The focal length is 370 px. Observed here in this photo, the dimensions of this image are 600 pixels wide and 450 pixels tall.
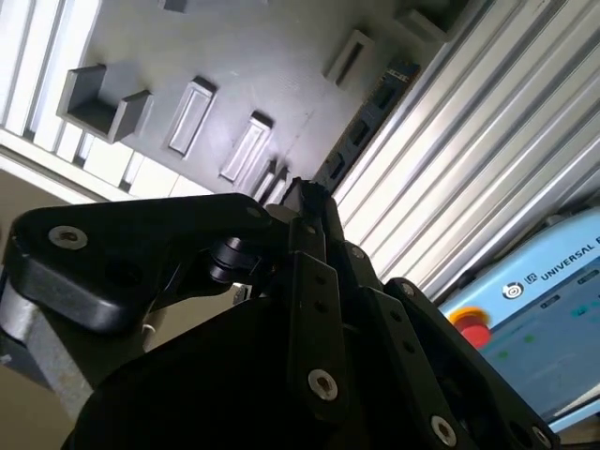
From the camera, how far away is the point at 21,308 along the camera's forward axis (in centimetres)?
6.9

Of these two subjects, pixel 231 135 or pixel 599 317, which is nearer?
pixel 231 135

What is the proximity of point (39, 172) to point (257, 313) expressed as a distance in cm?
30.7

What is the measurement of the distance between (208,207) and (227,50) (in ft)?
0.626

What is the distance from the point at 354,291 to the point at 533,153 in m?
0.265

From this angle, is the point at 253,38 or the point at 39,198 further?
the point at 39,198

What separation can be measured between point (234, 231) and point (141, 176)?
0.237 metres

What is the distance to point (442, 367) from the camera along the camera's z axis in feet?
0.309

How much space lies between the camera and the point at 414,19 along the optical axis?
21.2 cm

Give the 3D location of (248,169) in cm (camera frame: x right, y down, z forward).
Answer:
(-3.9, -4.3, 28.9)

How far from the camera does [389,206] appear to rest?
315 millimetres

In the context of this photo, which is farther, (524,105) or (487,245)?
(487,245)

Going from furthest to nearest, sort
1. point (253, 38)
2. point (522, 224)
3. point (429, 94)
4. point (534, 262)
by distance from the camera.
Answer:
point (522, 224) > point (534, 262) > point (429, 94) > point (253, 38)

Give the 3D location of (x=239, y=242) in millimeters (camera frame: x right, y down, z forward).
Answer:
(-16, 5, 102)

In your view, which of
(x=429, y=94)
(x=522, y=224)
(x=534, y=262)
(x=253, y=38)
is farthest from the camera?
(x=522, y=224)

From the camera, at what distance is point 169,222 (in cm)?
8.9

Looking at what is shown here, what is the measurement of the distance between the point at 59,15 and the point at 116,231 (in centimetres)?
25.5

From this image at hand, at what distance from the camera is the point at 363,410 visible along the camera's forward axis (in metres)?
0.069

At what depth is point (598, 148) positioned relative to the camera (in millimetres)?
290

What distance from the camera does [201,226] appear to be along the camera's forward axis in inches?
3.68

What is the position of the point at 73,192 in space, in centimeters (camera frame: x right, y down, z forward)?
(-19.0, -2.7, 31.0)

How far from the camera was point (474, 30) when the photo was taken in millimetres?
252

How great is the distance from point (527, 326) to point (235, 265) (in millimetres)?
337
